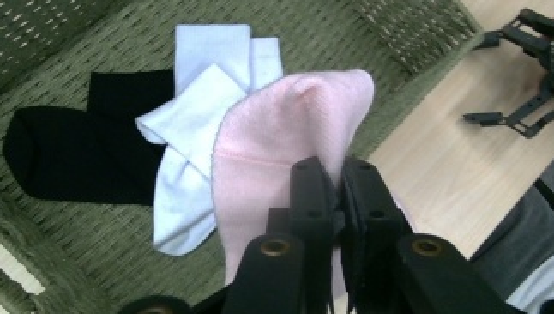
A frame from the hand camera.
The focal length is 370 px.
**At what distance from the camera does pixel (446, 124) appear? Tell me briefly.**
41.6 cm or so.

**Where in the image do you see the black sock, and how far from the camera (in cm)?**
(78, 153), 32.9 cm

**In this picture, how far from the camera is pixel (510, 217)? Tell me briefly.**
Close to 50.4 cm.

